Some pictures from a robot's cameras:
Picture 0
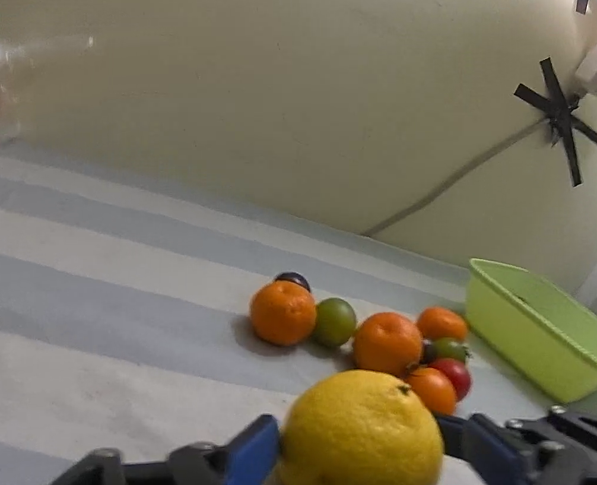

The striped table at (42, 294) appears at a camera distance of 21.3 cm.
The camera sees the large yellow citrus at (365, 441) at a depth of 12.2 cm.
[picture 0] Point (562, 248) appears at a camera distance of 62.4 cm.
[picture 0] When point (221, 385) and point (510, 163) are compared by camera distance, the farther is point (510, 163).
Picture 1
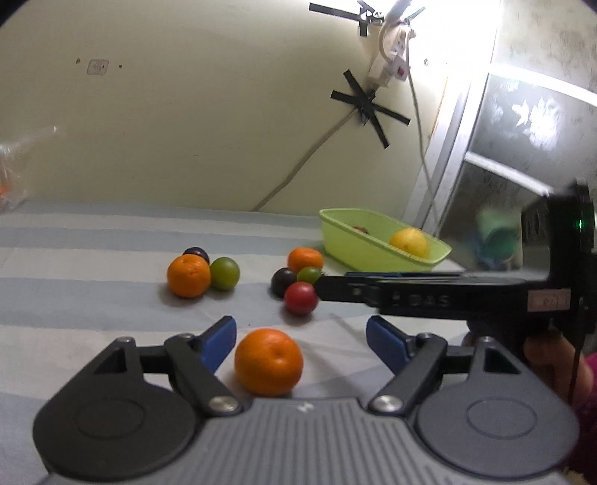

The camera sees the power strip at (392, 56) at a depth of 40.7 cm.
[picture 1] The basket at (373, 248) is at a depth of 32.4 cm.
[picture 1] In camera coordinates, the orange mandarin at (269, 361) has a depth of 13.5 cm.
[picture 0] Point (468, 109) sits 49.8 cm from the camera.
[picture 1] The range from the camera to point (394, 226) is 47.4 cm.
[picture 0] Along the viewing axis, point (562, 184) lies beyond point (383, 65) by 10.9 cm.
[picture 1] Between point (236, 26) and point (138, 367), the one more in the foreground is point (138, 367).
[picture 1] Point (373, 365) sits 20.7 cm from the camera.
